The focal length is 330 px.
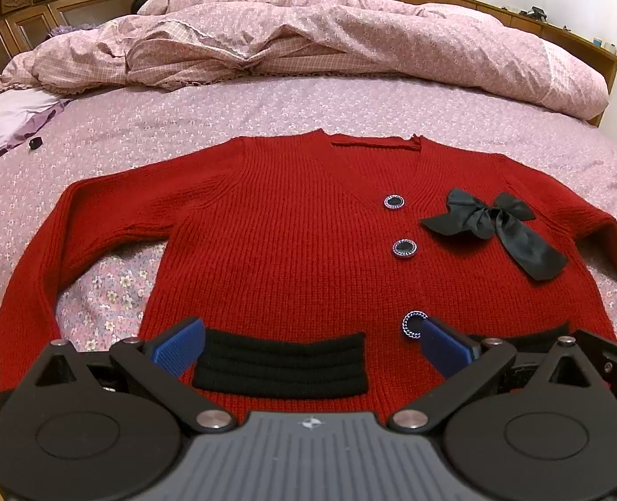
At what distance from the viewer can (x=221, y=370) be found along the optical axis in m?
0.210

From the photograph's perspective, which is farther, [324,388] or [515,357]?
[324,388]

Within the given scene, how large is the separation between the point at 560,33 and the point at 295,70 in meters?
2.111

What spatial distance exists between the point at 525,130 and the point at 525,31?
198.4 centimetres

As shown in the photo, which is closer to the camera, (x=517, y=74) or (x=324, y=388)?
(x=324, y=388)

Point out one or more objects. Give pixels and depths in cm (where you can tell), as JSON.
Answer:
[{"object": "rumpled pink duvet", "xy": [314, 38], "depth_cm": 61.0}, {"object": "lilac cloth", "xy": [6, 119]}, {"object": "pink floral sheet", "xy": [144, 141], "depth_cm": 45.0}, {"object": "black bow", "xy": [492, 225], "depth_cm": 31.0}, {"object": "small red knit cardigan", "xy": [287, 248], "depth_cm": 28.2}]

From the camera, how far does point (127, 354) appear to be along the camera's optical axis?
0.269 feet

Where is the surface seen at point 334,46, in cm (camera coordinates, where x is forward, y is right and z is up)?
(62.8, 5.5, 44.5)

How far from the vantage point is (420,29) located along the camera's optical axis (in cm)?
61.0

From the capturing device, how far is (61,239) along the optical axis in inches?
9.88

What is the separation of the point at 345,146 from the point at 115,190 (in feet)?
0.966

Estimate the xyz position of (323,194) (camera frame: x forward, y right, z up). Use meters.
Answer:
(0.340, 0.015, 0.058)

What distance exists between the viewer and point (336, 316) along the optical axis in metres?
0.244

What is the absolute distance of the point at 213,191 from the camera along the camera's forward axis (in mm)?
330

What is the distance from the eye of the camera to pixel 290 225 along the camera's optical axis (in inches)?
11.96

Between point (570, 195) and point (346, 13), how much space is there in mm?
596

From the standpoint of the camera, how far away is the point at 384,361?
229 mm

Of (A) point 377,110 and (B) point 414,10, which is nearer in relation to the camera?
(A) point 377,110
